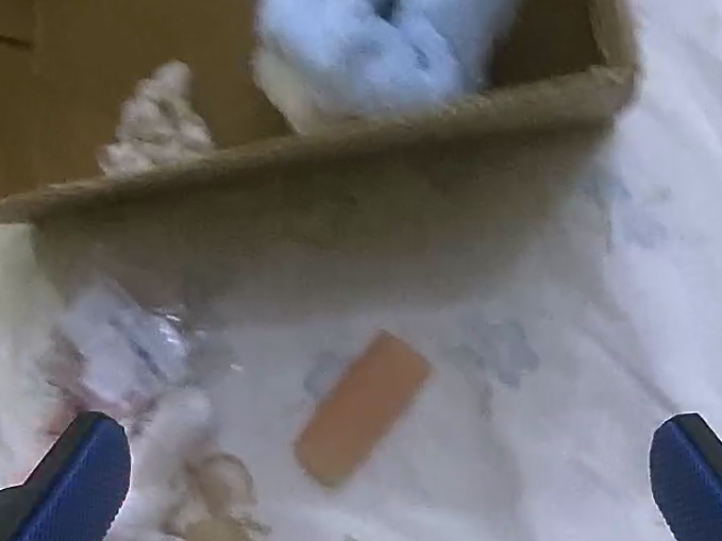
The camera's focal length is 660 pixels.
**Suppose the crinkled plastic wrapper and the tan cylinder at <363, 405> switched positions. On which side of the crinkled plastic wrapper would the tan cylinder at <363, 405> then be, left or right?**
left

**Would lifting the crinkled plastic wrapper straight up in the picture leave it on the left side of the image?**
yes

